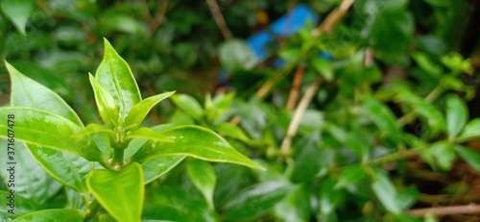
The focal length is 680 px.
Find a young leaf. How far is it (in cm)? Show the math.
Pixel: (194, 147)
Edge pixels: (143, 145), (261, 167)
Span in pixels = √((261 − 143)² + (167 − 145)²) = 120 px
True span ≈ 7.2 cm
Distance = focal length × true span ÷ span in pixels = 680 × 7.2 ÷ 120 = 40.8 cm
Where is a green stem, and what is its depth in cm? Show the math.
Pixel: (397, 156)
Edge pixels: (366, 163), (429, 146)
Span in pixels = √((429 − 366)² + (163 − 146)²) = 65 px
True span ≈ 6.0 cm
Distance = focal length × true span ÷ span in pixels = 680 × 6.0 ÷ 65 = 62.8 cm
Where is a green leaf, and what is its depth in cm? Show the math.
Pixel: (47, 156)
Edge pixels: (7, 62), (83, 193)
Span in pixels = √((83 − 7)² + (193 − 62)²) = 151 px
True span ≈ 9.5 cm
Distance = focal length × true span ÷ span in pixels = 680 × 9.5 ÷ 151 = 42.8 cm
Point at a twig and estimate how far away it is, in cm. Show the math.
Pixel: (299, 115)
Edge pixels: (281, 151), (319, 78)
Span in pixels = √((319 − 281)² + (151 − 78)²) = 82 px
True span ≈ 8.5 cm
Distance = focal length × true span ÷ span in pixels = 680 × 8.5 ÷ 82 = 70.5 cm
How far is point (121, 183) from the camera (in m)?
0.39
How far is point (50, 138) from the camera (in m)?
0.40
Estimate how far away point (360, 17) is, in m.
0.74
